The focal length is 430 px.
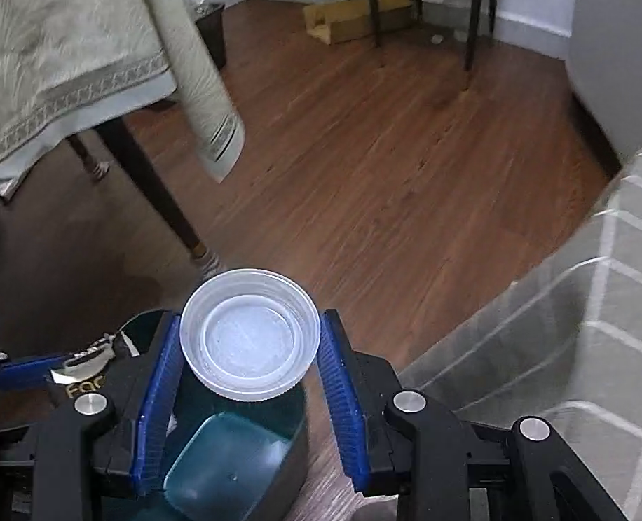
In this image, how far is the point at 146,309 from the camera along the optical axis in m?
0.78

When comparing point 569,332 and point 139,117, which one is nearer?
point 569,332

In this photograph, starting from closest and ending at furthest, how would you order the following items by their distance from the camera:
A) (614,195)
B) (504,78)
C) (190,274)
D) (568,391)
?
(568,391) → (614,195) → (190,274) → (504,78)

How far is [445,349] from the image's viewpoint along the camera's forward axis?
0.32 metres

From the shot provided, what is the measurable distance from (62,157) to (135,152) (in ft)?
2.59

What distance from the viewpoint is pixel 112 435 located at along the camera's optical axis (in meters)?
0.07

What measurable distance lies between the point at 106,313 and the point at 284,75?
3.089ft

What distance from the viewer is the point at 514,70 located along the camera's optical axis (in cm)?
125.4

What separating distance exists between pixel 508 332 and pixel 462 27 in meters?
1.61

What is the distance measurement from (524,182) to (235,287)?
37.61 inches

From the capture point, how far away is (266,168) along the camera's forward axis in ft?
3.32

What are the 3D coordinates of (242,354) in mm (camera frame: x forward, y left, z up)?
(120, 22, -27)

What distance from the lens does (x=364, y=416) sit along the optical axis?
83 millimetres

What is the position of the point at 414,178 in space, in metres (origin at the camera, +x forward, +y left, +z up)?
(0.954, -0.216, 0.182)

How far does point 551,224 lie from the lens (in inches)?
32.91

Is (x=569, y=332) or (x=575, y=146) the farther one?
(x=575, y=146)

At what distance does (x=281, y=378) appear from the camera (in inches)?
4.61

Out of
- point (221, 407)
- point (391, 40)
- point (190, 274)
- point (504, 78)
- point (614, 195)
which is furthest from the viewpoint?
point (391, 40)

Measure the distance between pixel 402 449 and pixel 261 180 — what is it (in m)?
0.95

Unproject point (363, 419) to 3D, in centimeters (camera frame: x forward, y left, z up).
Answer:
(8.2, -0.9, -3.2)

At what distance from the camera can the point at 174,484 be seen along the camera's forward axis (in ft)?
1.83

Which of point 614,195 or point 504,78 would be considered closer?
point 614,195

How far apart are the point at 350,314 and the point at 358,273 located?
0.297ft
